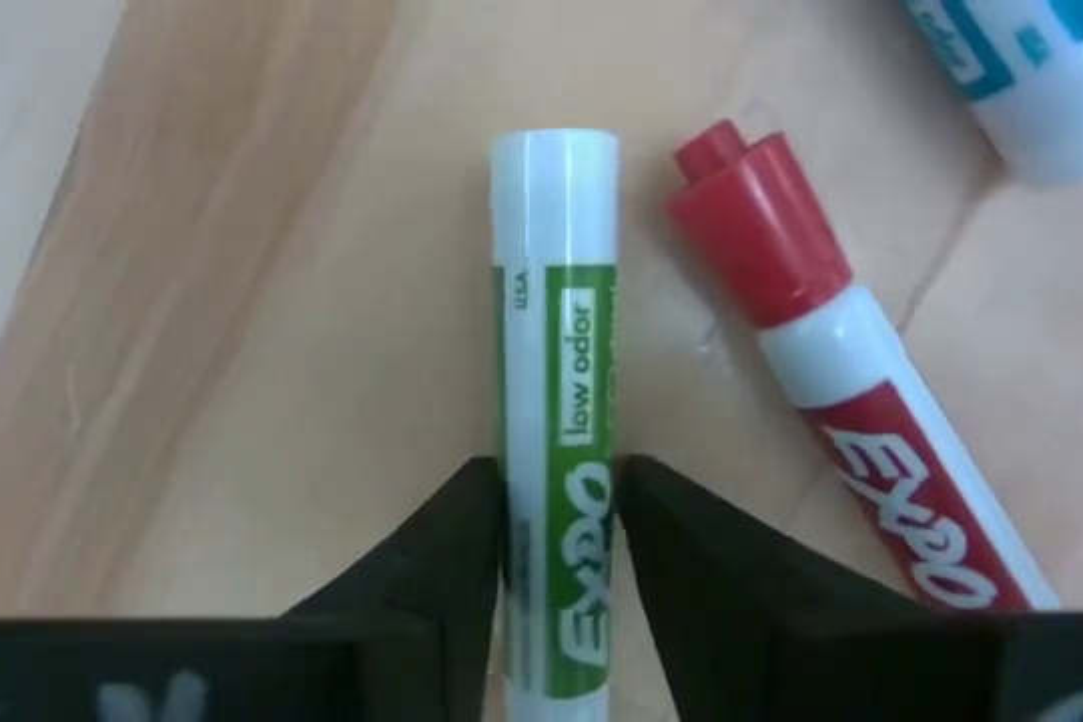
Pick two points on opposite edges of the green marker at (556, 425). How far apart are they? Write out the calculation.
Real span ~ 1.3 cm
Opposite edges: (504, 425), (610, 425)
Span in pixels = 610 - 504 = 106 px
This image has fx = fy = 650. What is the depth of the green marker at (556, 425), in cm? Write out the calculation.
Depth = focal length * real span / span in pixels = 650 * 1.3 / 106 = 8.0 cm
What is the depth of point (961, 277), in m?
0.087
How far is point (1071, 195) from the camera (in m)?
0.085
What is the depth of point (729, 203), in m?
0.078
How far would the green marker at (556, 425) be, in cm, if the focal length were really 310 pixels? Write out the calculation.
Depth = focal length * real span / span in pixels = 310 * 1.3 / 106 = 3.8 cm
